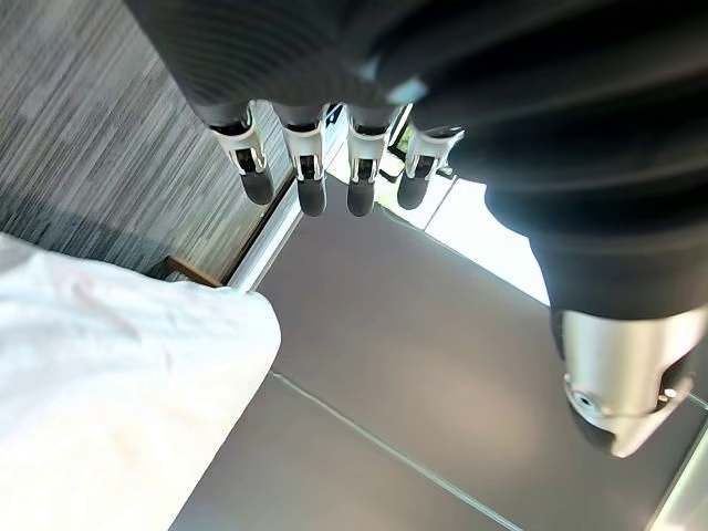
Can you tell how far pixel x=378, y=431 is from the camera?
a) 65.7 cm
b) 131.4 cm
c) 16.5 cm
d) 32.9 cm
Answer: b
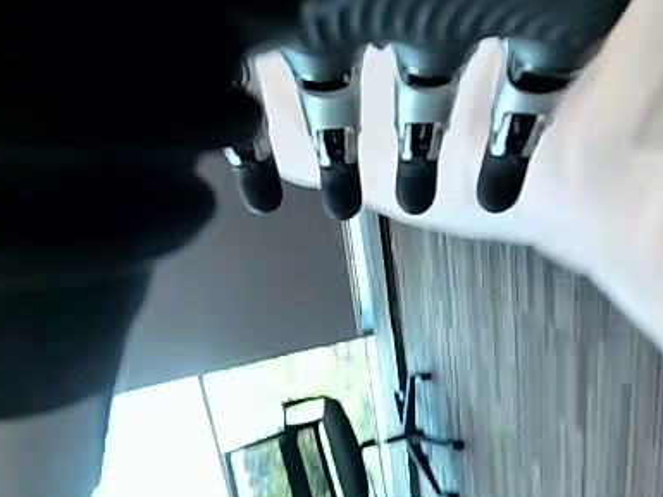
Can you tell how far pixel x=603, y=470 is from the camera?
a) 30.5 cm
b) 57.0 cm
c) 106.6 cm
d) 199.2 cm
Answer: c
